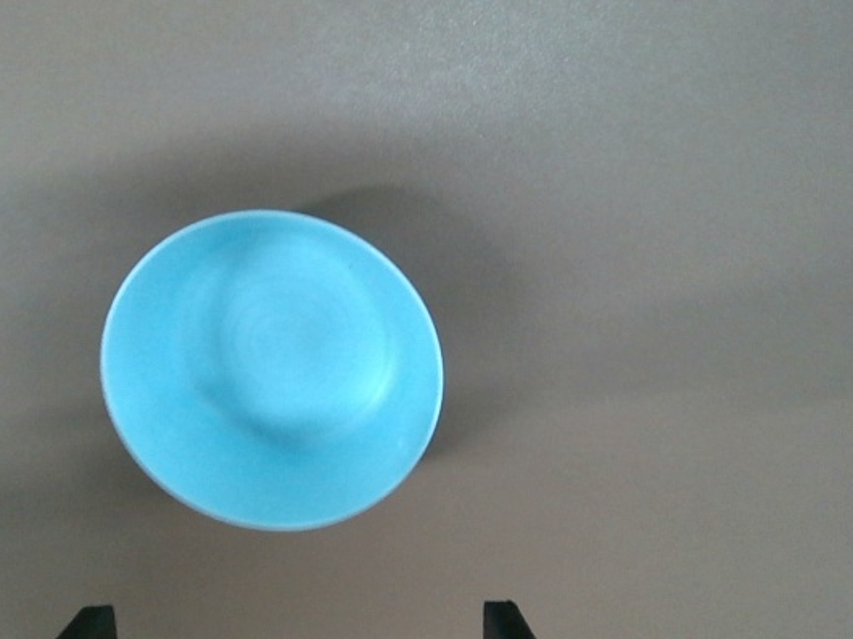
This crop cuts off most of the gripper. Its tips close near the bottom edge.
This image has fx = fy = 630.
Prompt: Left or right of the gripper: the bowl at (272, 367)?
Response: left

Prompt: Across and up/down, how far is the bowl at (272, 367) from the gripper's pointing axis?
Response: left 17 millimeters; up 57 millimeters

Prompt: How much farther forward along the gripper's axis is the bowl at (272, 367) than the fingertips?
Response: 107 millimeters

